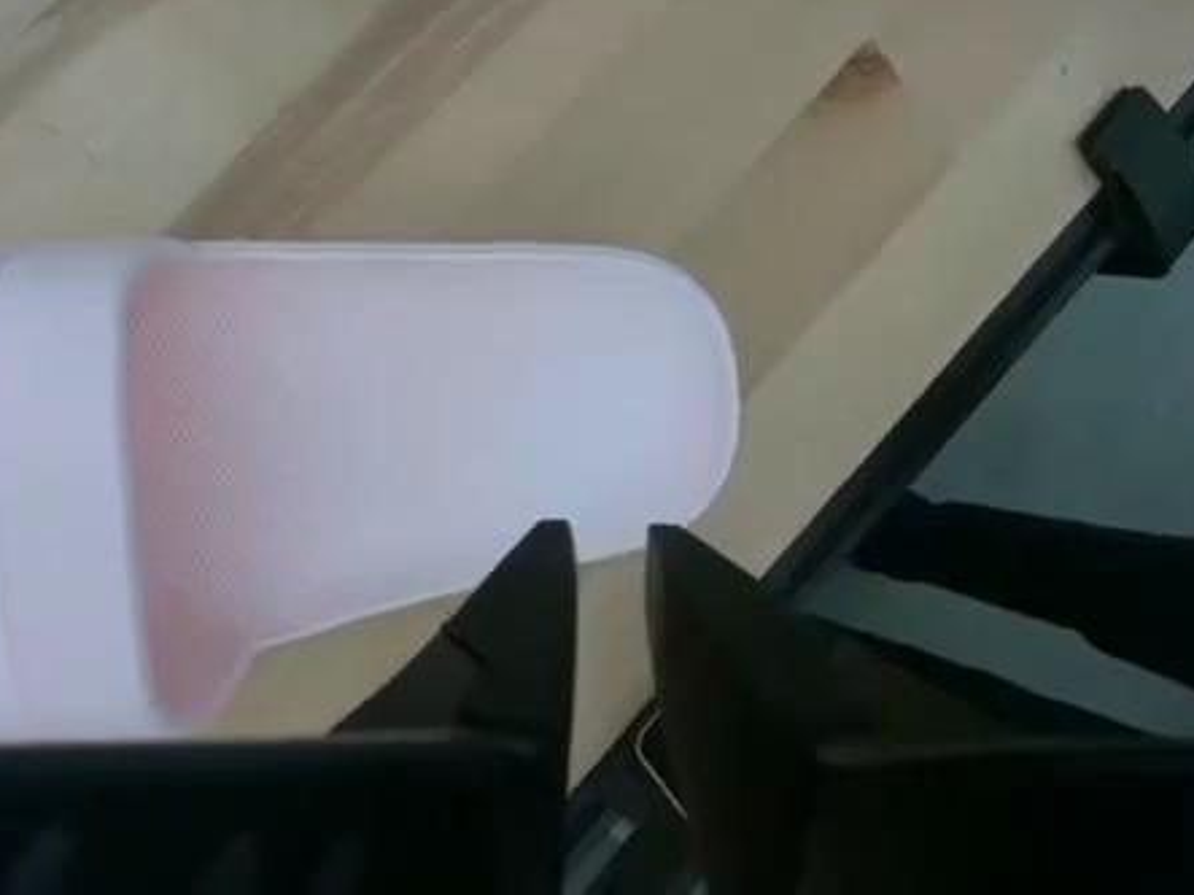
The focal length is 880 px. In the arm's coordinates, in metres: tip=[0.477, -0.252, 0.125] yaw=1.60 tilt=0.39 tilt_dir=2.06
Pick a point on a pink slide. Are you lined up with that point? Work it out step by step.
Pink slide: at (71, 465)
Spot straight below the gripper: (427, 417)
Error right in the image ≈ -0.072 m
Error up in the image ≈ 0.003 m
Image right, in the arm's axes = (cos(yaw), sin(yaw)) = (cos(1.60), sin(1.60)) = (-0.029, 1.000)
Image up, in the arm's axes = (-sin(yaw), cos(yaw)) = (-1.000, -0.029)
Move = error right · image right + error up · image up = -0.072 · (-0.029, 1.000) + 0.003 · (-1.000, -0.029) = (-0.001, -0.072) m
New position = tip + move = (0.477, -0.252) + (-0.001, -0.072) = (0.476, -0.324) m
Distance to move = √((-0.001)² + (-0.072)²) = 0.072 m
Lined up (within 0.02 m)? 0.072 ≥ 0.02, so no
